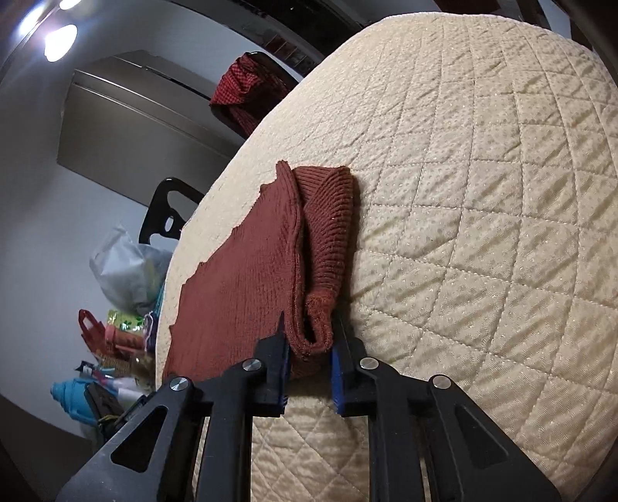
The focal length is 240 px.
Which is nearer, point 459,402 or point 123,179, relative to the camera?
point 459,402

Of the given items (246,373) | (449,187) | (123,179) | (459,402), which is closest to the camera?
(459,402)

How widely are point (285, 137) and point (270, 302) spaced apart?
259 millimetres

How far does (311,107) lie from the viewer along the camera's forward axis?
0.295 m

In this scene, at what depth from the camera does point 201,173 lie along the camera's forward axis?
108.2cm

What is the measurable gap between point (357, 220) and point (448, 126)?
0.089 meters

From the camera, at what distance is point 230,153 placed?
1030 millimetres

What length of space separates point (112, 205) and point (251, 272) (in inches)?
53.11

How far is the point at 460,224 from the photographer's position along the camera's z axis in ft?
0.309

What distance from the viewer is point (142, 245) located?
80.8 cm

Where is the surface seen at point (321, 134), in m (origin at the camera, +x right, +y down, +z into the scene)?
(0.016, -0.135, 0.233)

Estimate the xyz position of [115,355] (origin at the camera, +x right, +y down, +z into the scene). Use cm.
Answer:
(-72.1, 36.2, 62.2)

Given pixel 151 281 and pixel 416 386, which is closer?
pixel 416 386

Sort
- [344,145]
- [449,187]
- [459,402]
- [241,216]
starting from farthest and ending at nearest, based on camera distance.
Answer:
[241,216] > [344,145] > [449,187] > [459,402]

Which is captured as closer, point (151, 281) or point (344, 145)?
point (344, 145)

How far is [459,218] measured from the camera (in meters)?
0.095

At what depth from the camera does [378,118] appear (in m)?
0.167

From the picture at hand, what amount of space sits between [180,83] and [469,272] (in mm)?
1607

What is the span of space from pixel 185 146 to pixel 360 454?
1.238m

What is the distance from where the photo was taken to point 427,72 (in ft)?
0.456

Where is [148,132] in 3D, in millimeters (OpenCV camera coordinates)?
(-761, -609, 834)

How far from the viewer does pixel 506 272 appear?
0.071 meters

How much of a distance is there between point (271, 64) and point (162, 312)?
0.967 metres
